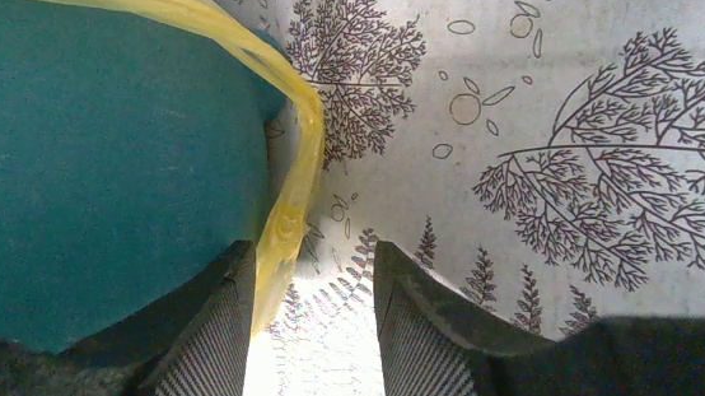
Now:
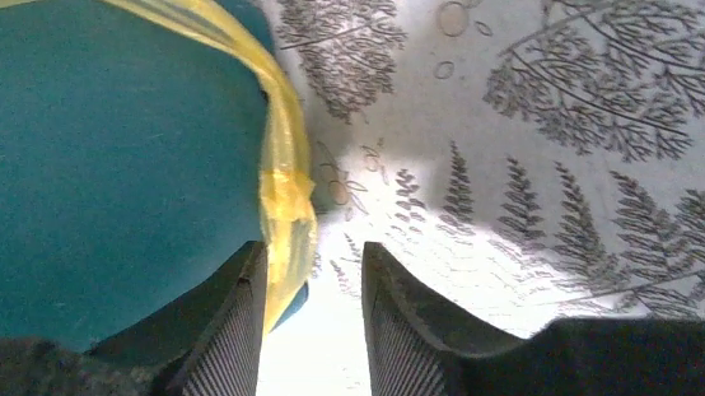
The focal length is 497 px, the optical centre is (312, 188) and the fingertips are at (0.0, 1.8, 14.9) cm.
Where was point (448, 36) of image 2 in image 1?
[456, 122]
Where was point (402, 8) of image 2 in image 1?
[418, 82]
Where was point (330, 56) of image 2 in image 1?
[327, 101]
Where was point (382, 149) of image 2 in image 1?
[353, 203]
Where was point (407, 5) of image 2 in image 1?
[424, 81]
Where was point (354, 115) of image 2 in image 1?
[335, 163]
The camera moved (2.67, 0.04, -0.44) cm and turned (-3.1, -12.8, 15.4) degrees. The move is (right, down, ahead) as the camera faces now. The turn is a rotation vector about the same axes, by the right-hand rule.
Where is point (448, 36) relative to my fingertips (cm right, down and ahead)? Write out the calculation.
Match in image 1: (456, 122)
Lens distortion: small
Without the rotation = (456, 122) rotated by (3.1, 12.8, -15.4) degrees = (558, 31)
Parallax in x = 558 − 448 = 110 px
Pixels from centre = 558 − 312 = 246 px
Depth = (focal length × move right − pixels from centre × move ahead) ÷ parallax = (497 × 2.67 − 246 × (-0.44)) ÷ 110 = (1326.99 − (-108.24)) ÷ 110 = 1435.23 ÷ 110 = 13.0 cm
Right of the camera = (x − centre x) × depth ÷ focal length = (448 − 312) × 13.0 ÷ 497 = 3.6 cm
Down from the camera = (y − centre y) × depth ÷ focal length = (36 − 188) × 13.0 ÷ 497 = -4.0 cm
Offset = (right, down, depth) − fingertips = (3.6, -4.0, 13.0) − (0.0, 1.8, 14.9) = (3.6, -5.8, -1.9) cm
Between the fingers? no
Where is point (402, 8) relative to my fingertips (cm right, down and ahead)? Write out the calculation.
Match in image 1: (418, 82)
Lens distortion: small
Without the rotation = (418, 82) rotated by (3.1, 12.8, -15.4) degrees = (503, 3)
Parallax in x = 503 − 402 = 101 px
Pixels from centre = 503 − 312 = 191 px
Depth = (focal length × move right − pixels from centre × move ahead) ÷ parallax = (497 × 2.67 − 191 × (-0.44)) ÷ 101 = (1326.99 − (-84.04)) ÷ 101 = 1411.03 ÷ 101 = 14.0 cm
Right of the camera = (x − centre x) × depth ÷ focal length = (402 − 312) × 14.0 ÷ 497 = 2.5 cm
Down from the camera = (y − centre y) × depth ÷ focal length = (8 − 188) × 14.0 ÷ 497 = -5.1 cm
Offset = (right, down, depth) − fingertips = (2.5, -5.1, 14.0) − (0.0, 1.8, 14.9) = (2.5, -6.9, -0.9) cm
Between the fingers? no
